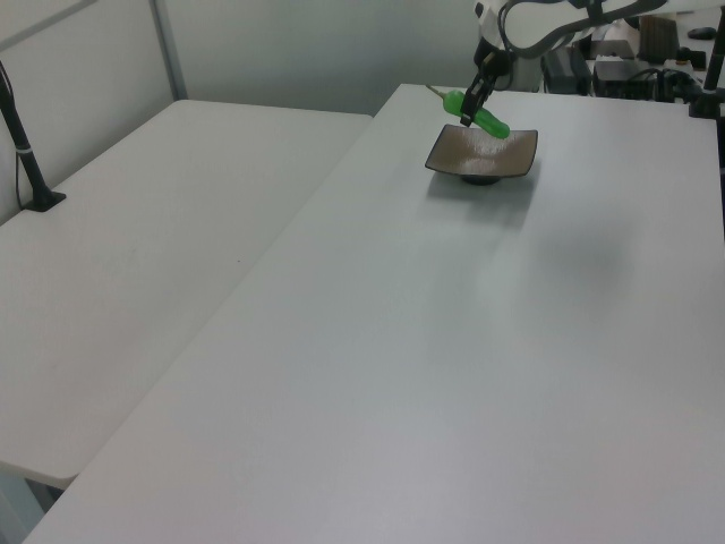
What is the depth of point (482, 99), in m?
1.30
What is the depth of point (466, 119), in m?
1.34
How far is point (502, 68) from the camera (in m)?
1.24
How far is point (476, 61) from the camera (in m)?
1.26
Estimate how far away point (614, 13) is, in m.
0.97
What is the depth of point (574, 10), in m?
1.00
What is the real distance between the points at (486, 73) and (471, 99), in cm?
5.2
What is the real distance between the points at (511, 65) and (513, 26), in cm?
18.9
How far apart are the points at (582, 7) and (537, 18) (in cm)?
6.9
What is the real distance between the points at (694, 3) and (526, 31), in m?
0.23
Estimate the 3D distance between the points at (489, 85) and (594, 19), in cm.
30.9
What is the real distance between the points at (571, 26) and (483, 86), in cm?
26.9
